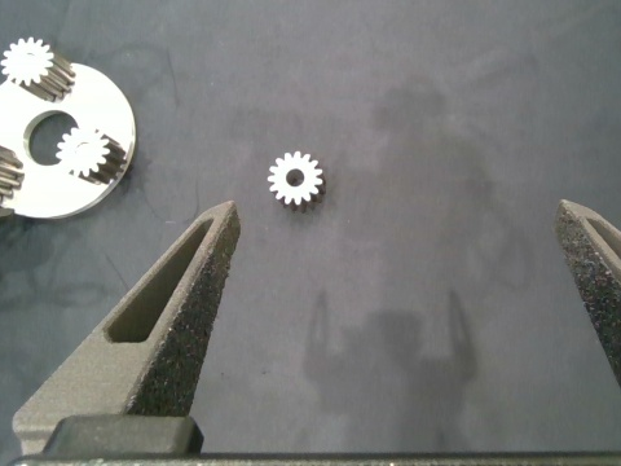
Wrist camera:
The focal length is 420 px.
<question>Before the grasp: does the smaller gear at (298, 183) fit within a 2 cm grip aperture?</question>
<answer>no</answer>
